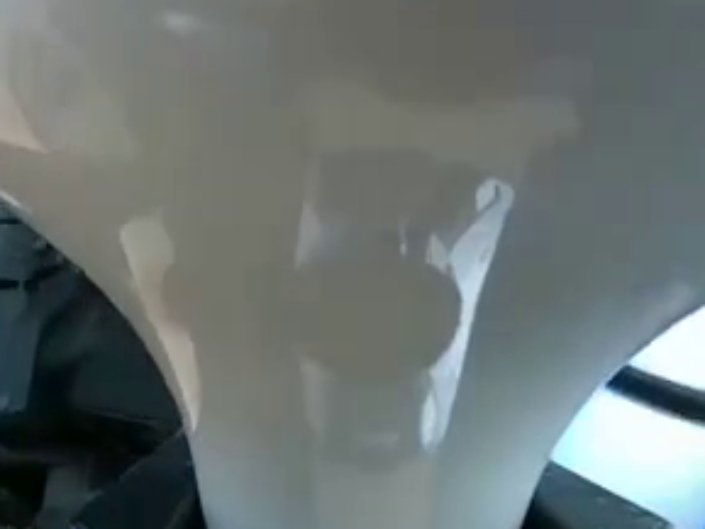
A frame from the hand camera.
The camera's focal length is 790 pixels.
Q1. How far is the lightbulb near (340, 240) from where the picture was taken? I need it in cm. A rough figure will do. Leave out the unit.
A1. 5

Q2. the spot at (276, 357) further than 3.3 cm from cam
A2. yep

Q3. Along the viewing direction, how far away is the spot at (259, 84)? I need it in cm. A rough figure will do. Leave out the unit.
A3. 5

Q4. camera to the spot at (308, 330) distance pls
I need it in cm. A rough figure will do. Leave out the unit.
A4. 6

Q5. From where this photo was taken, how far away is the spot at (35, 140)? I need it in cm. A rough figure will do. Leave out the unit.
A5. 5

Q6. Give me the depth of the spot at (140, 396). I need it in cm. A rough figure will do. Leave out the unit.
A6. 19

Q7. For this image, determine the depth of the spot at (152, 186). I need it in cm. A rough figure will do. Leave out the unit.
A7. 5

